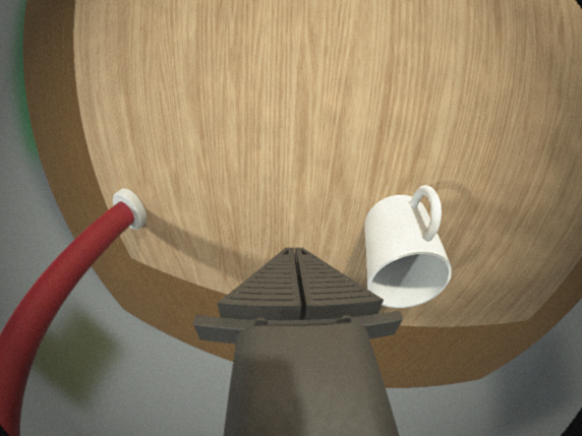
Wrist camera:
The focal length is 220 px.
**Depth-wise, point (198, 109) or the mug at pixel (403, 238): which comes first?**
The mug at pixel (403, 238).

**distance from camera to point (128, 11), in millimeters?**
155mm.

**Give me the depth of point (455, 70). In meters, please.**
0.149m.

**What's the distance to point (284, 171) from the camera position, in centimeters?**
26.5cm.

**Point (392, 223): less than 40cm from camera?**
Yes.

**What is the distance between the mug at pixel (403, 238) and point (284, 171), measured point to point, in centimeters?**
15.6cm.

